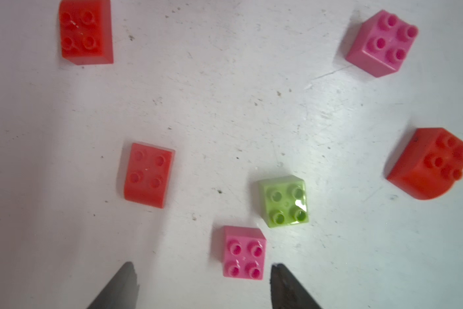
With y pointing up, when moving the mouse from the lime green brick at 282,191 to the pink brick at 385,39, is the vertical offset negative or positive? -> positive
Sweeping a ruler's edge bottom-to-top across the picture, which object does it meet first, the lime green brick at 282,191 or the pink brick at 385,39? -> the lime green brick
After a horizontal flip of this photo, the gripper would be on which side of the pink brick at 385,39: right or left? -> right
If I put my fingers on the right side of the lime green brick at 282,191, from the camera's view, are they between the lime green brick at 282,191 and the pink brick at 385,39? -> yes
